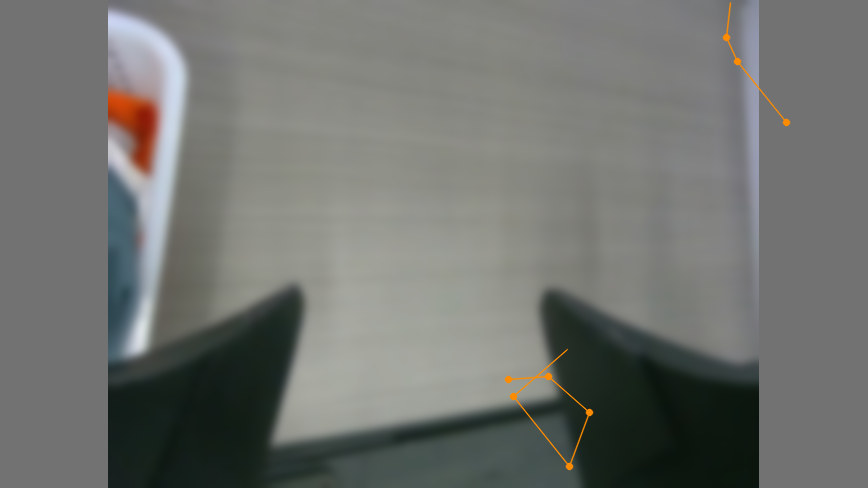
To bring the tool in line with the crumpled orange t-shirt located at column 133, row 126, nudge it left.
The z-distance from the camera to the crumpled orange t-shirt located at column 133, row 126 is 324 millimeters.
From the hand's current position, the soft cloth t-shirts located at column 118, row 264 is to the left.
